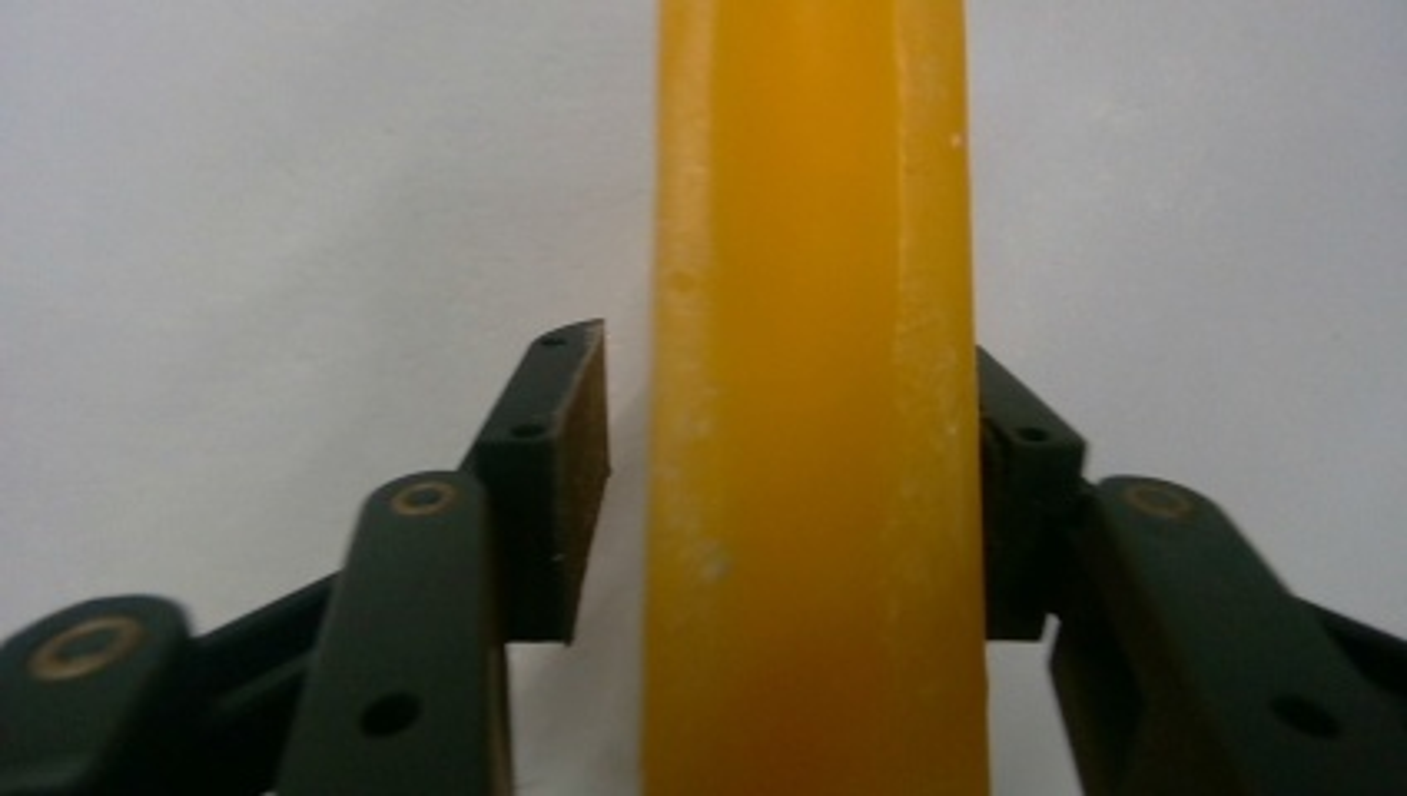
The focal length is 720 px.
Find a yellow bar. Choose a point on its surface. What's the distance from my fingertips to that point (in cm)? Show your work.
Where the fingertips would meet: at (735, 367), depth ≈ 10.8 cm
Yellow bar: at (817, 684), depth ≈ 6.8 cm
Forward = object depth - fingertip depth = 6.8 - 10.8 = -4.0 cm
Right of the fingertips ≈ 0.6 cm
Down from the fingertips ≈ 3.2 cm
Straight-line distance = sqrt(forward^2 + right^2 + down^2) = sqrt((-4.0)^2 + 0.6^2 + 3.2^2) = 5.2 cm
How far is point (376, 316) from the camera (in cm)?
13.2
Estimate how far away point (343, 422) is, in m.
0.129
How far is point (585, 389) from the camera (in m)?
0.093
